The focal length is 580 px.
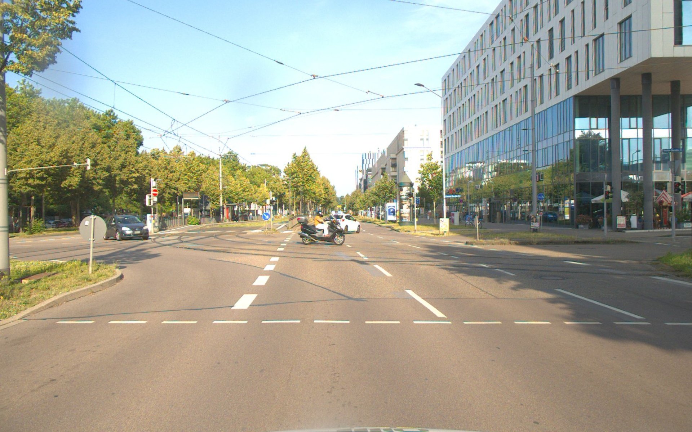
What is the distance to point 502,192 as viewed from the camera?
70.2m

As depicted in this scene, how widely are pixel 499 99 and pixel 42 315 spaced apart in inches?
2686

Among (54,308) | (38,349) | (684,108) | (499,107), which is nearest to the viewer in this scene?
(38,349)

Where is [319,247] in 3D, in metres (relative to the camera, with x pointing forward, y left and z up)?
(24.58, 1.34, -1.41)

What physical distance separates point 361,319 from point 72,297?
5149 mm

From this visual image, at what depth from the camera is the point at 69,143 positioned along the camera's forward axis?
5655 centimetres

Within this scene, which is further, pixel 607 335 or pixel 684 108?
pixel 684 108

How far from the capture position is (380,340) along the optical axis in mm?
6898

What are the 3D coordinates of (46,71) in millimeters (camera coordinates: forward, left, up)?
(9586, 5032, 2216)

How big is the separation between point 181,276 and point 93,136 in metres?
57.7

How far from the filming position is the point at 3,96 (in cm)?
1143

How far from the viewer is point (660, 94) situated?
49298 millimetres

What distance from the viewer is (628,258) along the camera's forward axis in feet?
61.8

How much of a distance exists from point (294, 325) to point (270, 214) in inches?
1475

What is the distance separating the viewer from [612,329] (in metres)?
7.63

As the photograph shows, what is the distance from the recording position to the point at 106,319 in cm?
829

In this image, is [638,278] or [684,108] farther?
[684,108]

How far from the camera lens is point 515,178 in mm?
65026

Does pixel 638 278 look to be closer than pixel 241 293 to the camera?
No

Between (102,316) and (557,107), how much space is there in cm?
5065

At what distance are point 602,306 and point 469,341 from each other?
3647 mm

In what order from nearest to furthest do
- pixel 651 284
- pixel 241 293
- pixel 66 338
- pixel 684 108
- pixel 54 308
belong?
pixel 66 338 < pixel 54 308 < pixel 241 293 < pixel 651 284 < pixel 684 108

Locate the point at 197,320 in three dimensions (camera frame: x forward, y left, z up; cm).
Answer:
(818, 217, -144)
